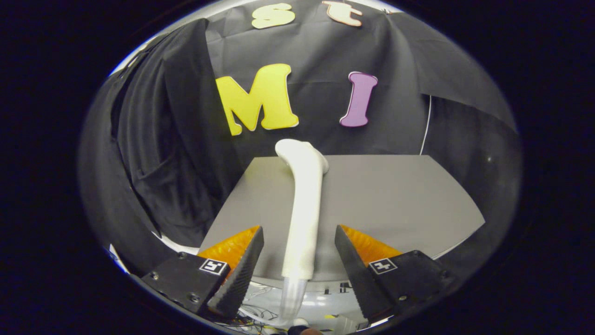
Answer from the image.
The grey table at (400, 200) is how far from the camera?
8.0 inches.
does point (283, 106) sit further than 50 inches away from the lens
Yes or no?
No.
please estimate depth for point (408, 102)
20.6 inches.
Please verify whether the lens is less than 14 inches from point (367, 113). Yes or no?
No.
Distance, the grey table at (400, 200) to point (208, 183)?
12.8 inches.
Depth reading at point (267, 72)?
17.8 inches.
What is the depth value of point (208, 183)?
8.7 inches.
